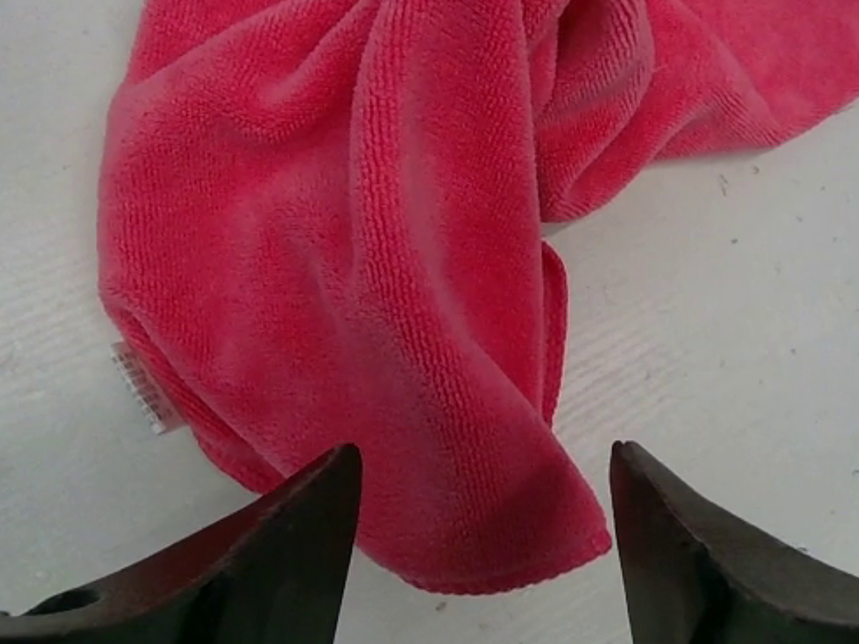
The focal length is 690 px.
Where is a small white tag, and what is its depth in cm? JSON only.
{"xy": [165, 418], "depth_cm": 18.1}
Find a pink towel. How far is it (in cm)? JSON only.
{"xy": [363, 99], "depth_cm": 14.0}
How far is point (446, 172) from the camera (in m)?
0.152
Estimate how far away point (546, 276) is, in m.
0.204
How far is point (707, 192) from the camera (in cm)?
23.8
